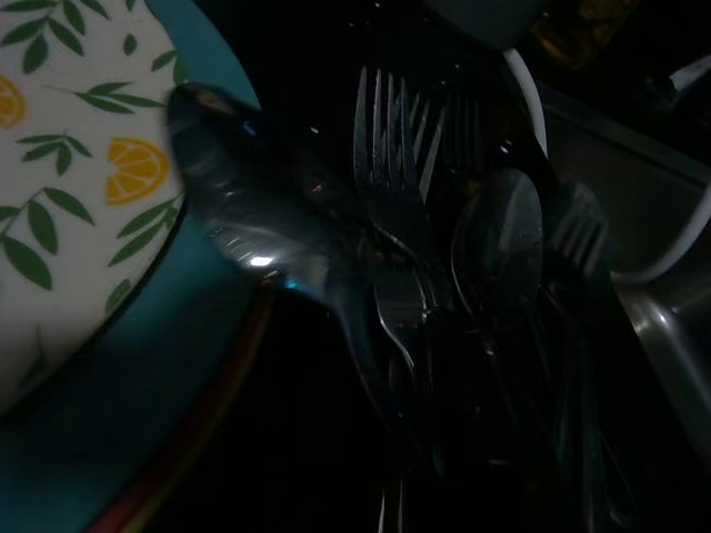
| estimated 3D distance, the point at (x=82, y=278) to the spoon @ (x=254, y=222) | 37 millimetres. |
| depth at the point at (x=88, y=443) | 74 millimetres. |
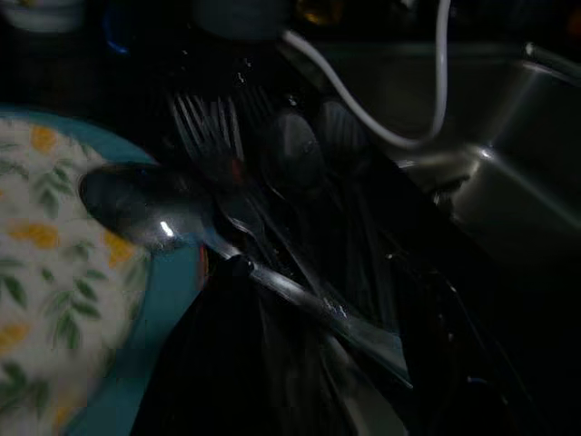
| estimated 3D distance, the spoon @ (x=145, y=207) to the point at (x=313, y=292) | 80 millimetres. |
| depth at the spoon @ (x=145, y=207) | 159 millimetres. |
